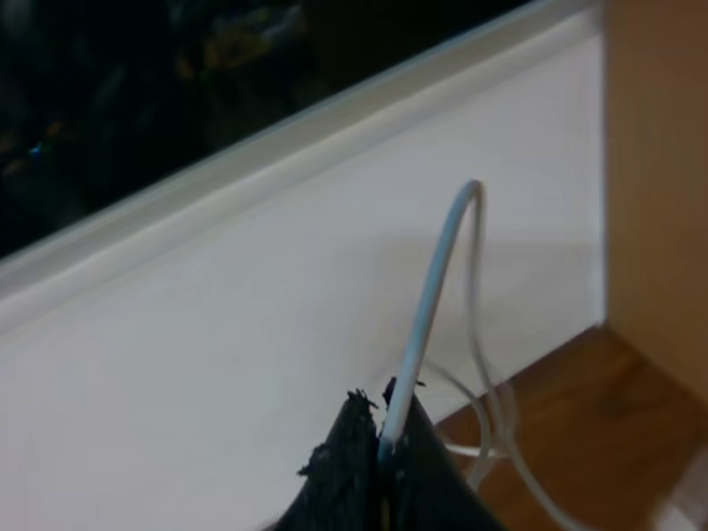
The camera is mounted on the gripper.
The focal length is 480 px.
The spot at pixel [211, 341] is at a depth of 0.378 metres.
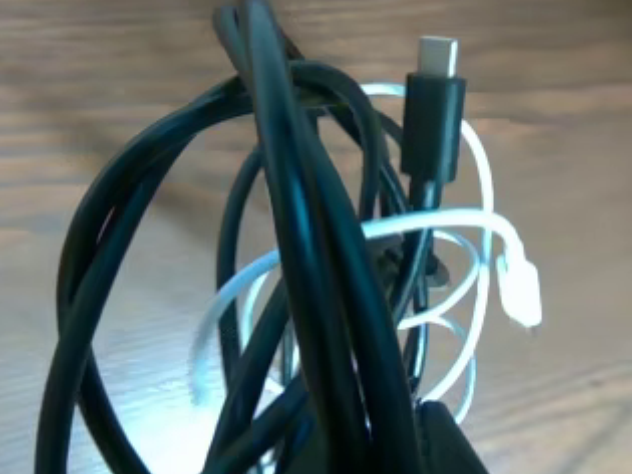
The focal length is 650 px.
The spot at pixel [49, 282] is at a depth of 0.315 metres.
